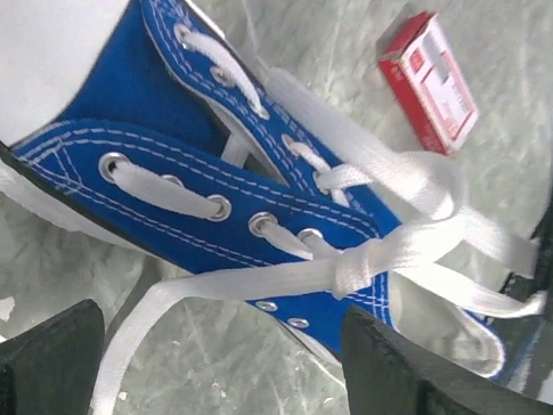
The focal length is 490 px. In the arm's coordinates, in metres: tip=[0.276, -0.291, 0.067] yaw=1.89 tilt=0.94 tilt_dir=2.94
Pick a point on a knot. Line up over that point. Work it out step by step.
Knot: at (348, 269)
Where the gripper would land: (140, 283)
Gap right in the picture ≈ 0.032 m
Gap up in the picture ≈ 0.014 m
Picture right, in the arm's axes = (cos(yaw), sin(yaw)) = (cos(1.89), sin(1.89)) = (-0.314, 0.949)
Picture up, in the arm's axes = (-sin(yaw), cos(yaw)) = (-0.949, -0.314)
Move = gap right × picture right + gap up × picture up = 0.032 × (-0.314, 0.949) + 0.014 × (-0.949, -0.314) = (-0.023, 0.026) m
New position = tip + move = (0.276, -0.291) + (-0.023, 0.026) = (0.253, -0.265) m
Distance to move = √((-0.023)² + 0.026²) = 0.035 m
Lined up before the move (within 0.02 m)? 0.035 ≥ 0.02, so no
